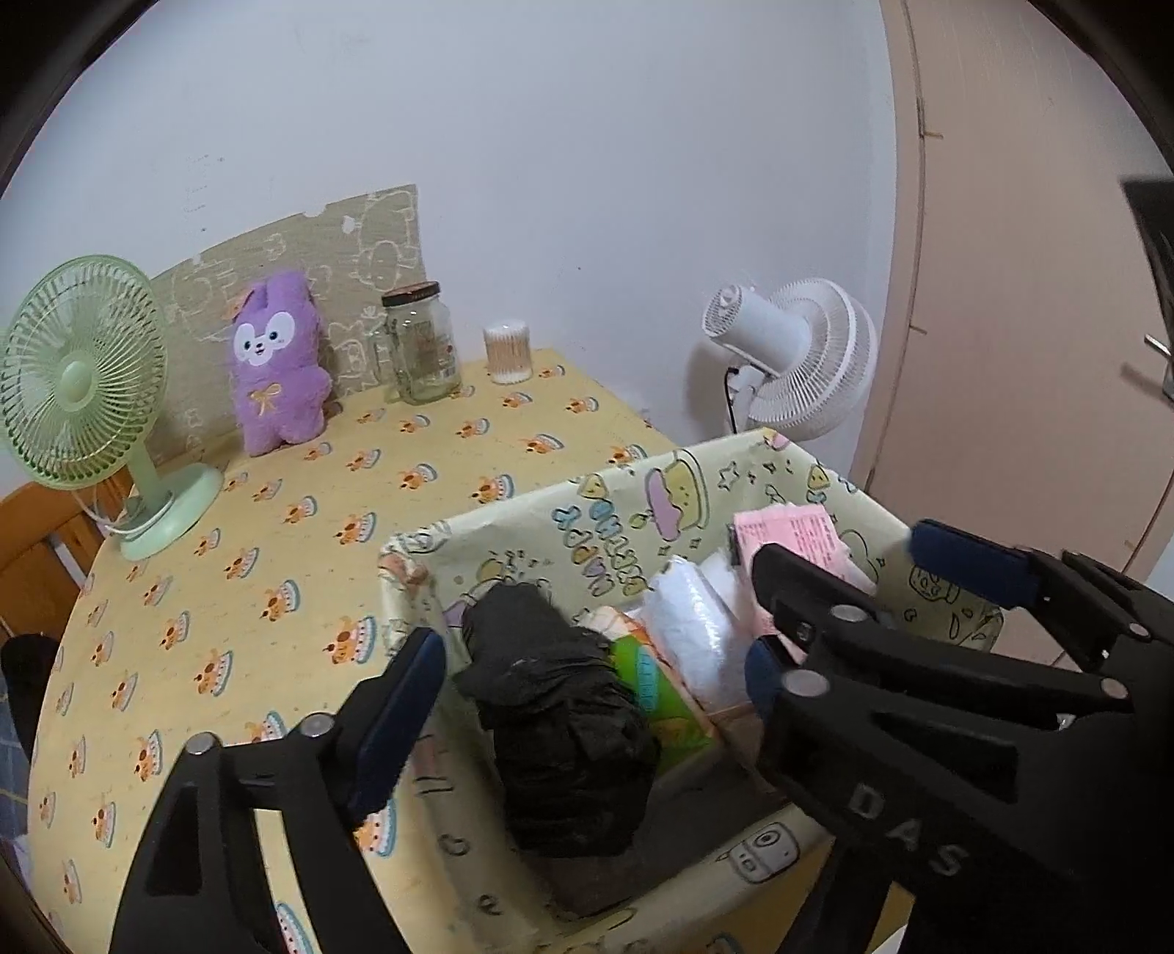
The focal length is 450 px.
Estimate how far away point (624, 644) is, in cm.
16.0
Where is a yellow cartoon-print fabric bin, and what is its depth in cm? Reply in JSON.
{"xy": [587, 514], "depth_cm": 19.0}
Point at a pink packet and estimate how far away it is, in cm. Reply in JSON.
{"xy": [793, 529], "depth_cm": 16.4}
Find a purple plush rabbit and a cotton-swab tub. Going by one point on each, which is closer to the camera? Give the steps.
Purple plush rabbit: at (274, 366), depth ≈ 41.2 cm
Cotton-swab tub: at (507, 352), depth ≈ 52.2 cm
Comparison: 41.2 < 52.2
Answer: purple plush rabbit
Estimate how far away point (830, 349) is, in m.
0.576
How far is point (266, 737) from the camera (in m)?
0.185
